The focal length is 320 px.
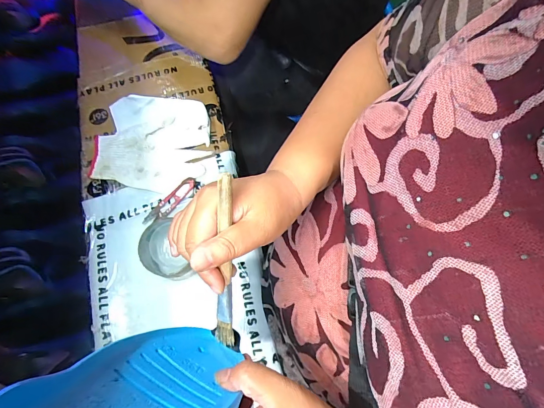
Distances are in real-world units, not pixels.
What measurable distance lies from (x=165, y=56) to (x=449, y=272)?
2.066ft

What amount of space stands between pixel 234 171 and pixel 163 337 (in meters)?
0.324

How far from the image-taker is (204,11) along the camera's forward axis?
469mm

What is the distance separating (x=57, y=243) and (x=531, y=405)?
0.642m

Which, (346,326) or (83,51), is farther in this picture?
(83,51)

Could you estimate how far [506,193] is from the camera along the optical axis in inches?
6.54

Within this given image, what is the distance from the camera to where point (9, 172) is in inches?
21.09

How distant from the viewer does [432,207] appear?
19.0cm

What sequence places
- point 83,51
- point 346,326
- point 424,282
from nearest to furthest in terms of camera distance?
point 424,282 → point 346,326 → point 83,51

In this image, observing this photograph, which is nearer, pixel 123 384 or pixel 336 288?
pixel 123 384

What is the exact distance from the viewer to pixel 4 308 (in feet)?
1.636

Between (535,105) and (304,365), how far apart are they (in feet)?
0.969

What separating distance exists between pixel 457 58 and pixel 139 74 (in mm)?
573

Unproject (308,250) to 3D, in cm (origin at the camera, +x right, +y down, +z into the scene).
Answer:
(3.7, 4.7, 31.9)

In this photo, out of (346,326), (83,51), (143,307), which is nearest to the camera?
(346,326)

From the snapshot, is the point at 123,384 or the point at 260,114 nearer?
the point at 123,384

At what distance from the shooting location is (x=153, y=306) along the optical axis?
0.477 metres

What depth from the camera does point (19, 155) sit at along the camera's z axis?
1.857 ft

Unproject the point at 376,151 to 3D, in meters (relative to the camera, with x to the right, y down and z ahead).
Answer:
(0.075, -0.037, 0.227)

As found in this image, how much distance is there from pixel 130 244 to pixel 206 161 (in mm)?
178

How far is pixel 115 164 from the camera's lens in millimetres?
527

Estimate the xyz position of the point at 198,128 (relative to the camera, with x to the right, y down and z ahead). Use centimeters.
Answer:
(-12.6, -12.9, 54.4)

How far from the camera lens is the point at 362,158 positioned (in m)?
0.240
